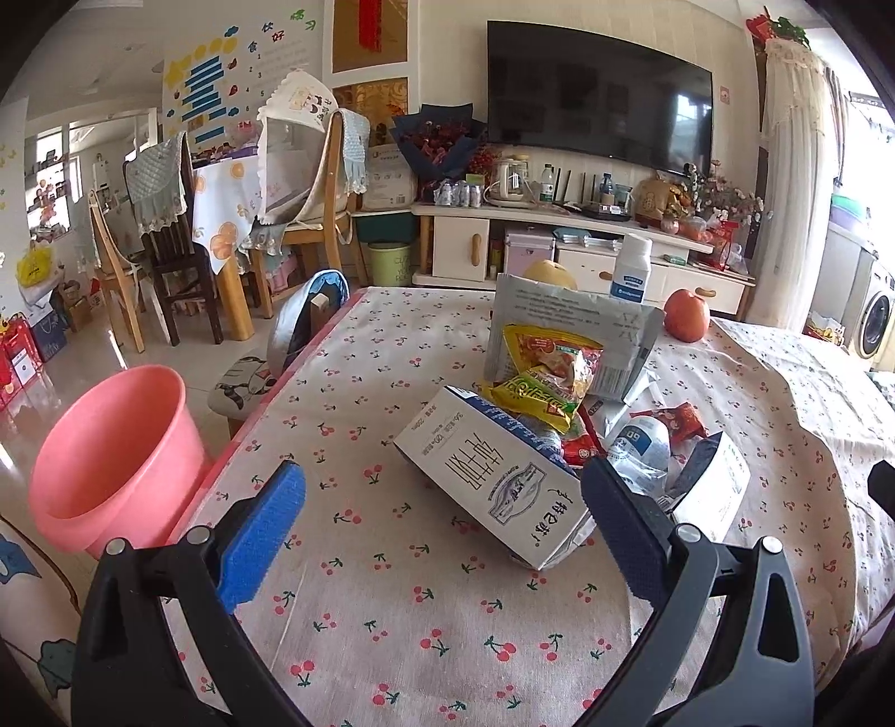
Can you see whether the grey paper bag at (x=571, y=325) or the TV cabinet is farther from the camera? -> The TV cabinet
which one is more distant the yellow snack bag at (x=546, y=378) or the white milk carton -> The yellow snack bag
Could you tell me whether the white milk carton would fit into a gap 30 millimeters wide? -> No
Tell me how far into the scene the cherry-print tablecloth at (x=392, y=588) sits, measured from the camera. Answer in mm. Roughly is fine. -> 167 millimeters
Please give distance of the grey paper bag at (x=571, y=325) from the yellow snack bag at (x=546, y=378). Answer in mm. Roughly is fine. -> 55 millimeters
